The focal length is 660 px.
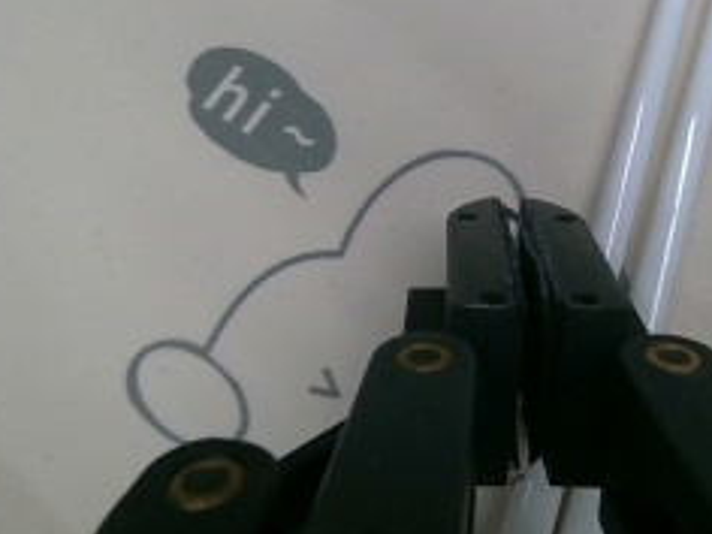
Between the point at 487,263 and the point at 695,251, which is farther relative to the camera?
the point at 695,251

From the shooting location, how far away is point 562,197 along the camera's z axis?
113mm

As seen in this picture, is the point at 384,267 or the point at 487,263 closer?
the point at 487,263

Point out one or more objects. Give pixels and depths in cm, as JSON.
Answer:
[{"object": "white chopsticks", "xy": [680, 170], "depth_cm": 11.1}]

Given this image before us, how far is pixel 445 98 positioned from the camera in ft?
0.39

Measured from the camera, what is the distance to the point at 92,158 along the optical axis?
12.3 cm

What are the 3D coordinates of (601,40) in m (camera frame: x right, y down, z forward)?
(0.047, -0.043, 0.118)

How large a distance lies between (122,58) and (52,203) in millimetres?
29

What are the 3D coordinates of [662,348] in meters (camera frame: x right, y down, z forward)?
(0.035, 0.010, 0.072)

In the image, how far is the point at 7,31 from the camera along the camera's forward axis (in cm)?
13.0

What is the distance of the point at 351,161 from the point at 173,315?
40 mm

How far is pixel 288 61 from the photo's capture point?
0.12 meters

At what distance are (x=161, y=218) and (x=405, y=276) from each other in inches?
1.71

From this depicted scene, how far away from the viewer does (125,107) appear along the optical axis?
0.408 feet

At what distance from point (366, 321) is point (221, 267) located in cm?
2.6

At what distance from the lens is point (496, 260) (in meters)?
0.08

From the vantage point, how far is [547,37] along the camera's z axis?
0.392 feet
